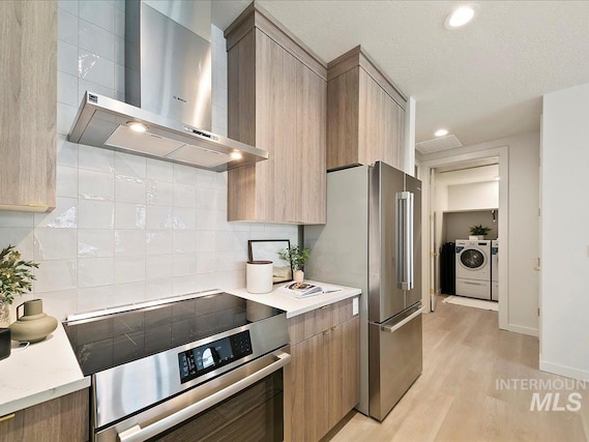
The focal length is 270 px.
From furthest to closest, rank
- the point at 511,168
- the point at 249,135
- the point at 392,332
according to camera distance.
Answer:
the point at 511,168 > the point at 392,332 > the point at 249,135

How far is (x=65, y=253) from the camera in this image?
125 cm

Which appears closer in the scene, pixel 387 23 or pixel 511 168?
pixel 387 23

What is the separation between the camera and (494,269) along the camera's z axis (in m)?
5.24

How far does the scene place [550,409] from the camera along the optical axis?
80.5 inches

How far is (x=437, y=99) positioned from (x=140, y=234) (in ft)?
9.39

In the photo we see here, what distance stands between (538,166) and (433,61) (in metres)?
2.49

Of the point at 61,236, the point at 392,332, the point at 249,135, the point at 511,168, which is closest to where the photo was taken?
the point at 61,236

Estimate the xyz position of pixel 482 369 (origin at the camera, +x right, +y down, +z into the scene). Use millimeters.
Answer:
(1799, 1412, 2617)

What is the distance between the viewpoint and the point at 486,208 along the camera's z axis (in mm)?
5749

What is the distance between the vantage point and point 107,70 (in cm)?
138

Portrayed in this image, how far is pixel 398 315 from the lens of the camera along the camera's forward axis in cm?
205

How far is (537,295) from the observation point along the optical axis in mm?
3467

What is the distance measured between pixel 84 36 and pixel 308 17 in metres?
1.23

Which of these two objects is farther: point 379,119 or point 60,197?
point 379,119

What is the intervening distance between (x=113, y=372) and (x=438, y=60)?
268cm

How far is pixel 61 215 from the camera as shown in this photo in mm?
1241

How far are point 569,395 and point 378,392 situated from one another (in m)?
1.71

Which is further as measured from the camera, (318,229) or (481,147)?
(481,147)

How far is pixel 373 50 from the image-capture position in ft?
6.55

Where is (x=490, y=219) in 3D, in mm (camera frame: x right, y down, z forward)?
(4354, -26, 6100)

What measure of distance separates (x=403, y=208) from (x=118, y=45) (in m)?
2.05

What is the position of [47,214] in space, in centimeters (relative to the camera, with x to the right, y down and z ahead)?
(-111, -3, 121)
